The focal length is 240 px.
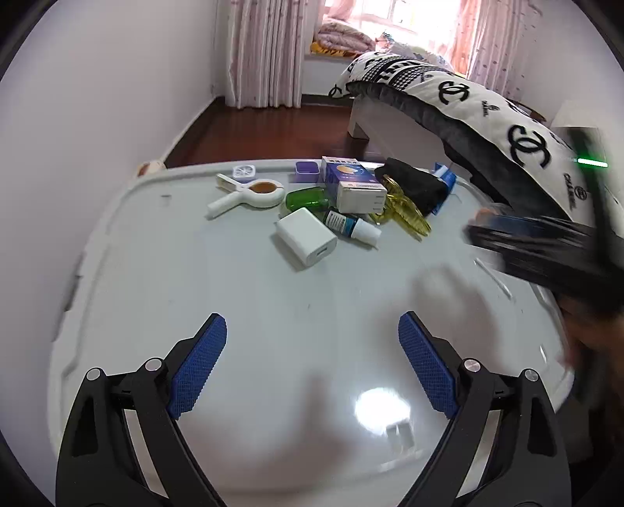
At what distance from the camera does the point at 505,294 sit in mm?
231

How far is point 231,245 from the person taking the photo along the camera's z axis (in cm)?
23.6

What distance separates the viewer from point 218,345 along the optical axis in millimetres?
97

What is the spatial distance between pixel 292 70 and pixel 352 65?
2.039ft

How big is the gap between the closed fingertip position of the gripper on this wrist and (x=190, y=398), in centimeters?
8.0

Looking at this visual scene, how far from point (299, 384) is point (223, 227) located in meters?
0.178

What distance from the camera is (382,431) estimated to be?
0.136m

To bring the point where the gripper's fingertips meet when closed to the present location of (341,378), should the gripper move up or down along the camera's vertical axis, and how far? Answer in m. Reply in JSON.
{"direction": "down", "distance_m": 0.061}

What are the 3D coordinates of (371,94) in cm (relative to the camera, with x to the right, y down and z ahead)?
(21.5, -58.6, 72.9)

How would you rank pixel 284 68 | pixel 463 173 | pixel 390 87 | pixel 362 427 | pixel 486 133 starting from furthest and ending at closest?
pixel 284 68 → pixel 390 87 → pixel 463 173 → pixel 486 133 → pixel 362 427

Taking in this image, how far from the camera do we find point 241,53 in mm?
1174

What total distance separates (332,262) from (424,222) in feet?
0.420

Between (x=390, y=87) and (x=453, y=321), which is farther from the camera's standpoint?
(x=390, y=87)

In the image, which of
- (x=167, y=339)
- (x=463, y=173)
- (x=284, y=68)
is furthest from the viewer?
(x=284, y=68)

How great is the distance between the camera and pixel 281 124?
139.9cm

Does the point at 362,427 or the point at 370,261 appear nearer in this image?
the point at 362,427

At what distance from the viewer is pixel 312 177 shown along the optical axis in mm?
308

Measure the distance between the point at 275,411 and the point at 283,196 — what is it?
0.739 feet

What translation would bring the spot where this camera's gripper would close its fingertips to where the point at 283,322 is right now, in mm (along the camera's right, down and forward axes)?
(-25, 23, 60)

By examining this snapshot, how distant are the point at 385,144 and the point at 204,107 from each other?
3.965ft

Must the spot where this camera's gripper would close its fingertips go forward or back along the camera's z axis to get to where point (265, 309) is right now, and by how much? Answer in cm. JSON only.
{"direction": "forward", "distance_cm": 6.6}

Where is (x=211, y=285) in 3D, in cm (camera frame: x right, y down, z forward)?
(-9.3, 3.0, 20.4)

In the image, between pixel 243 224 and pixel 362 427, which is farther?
pixel 243 224

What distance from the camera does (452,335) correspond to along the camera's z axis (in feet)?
0.635

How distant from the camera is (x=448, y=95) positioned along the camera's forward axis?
1.415 ft

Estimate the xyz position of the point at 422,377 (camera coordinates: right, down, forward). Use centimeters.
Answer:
(4.4, 5.0, 8.0)

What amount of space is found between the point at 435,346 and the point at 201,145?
142.9 centimetres
